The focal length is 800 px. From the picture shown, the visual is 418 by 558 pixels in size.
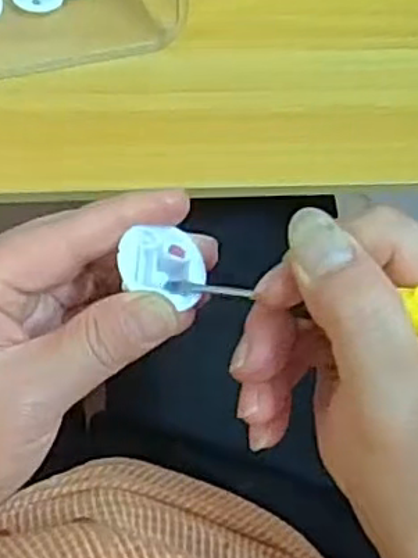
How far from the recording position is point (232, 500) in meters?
0.40

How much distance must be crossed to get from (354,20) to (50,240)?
1.173 feet

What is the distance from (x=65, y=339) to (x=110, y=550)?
10.3 centimetres

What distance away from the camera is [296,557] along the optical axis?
388 mm

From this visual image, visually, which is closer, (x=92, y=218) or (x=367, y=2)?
(x=92, y=218)

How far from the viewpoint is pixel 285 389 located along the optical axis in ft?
0.89

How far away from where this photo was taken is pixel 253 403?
0.27 m

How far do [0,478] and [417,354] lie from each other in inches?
5.35

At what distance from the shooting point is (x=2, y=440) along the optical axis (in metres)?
0.25

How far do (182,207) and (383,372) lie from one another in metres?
0.09

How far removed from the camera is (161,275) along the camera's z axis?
27.1 centimetres

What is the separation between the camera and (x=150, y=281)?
269mm

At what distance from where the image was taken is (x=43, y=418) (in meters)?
0.26

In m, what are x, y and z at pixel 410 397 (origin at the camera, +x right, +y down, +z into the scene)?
(0.057, 0.034, 0.229)

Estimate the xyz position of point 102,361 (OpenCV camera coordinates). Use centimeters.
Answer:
(-3.4, 2.6, 25.6)

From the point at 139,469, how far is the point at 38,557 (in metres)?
0.09

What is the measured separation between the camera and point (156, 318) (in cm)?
25.4

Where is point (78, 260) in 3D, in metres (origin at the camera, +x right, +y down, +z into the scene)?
(-0.044, -0.006, 0.265)

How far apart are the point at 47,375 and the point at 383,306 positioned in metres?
0.11
